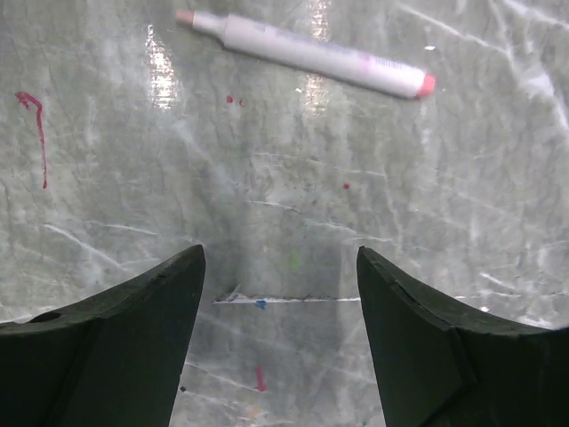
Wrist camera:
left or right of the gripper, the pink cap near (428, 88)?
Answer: Right
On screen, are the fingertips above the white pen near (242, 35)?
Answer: No
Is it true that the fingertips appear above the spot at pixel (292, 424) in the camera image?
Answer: Yes
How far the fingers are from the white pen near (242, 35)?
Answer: 9.5 centimeters
